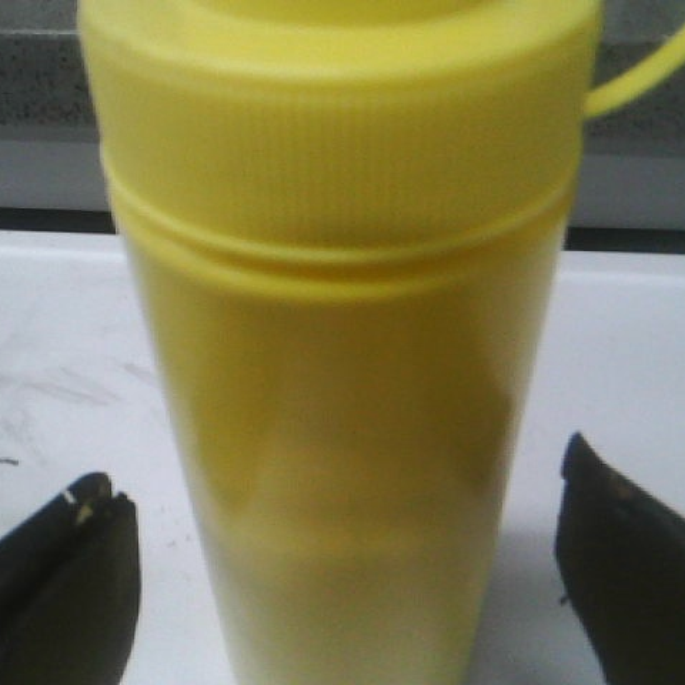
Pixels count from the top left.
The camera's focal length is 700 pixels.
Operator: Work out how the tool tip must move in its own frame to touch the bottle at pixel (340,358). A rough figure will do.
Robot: 1 millimetre to the left, 34 millimetres up, 11 millimetres back
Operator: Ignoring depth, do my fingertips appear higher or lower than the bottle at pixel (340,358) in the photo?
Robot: lower
